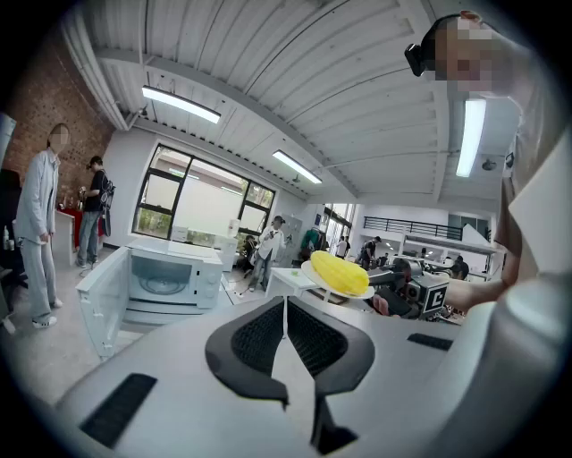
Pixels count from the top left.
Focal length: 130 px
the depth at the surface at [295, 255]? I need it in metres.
4.740 metres

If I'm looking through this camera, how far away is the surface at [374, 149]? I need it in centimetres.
175.5 centimetres

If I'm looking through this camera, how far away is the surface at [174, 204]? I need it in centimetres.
274.6 centimetres

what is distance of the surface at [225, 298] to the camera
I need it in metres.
0.748 metres

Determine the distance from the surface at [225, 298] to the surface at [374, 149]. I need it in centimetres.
269.3 centimetres

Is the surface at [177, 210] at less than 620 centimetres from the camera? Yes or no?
Yes

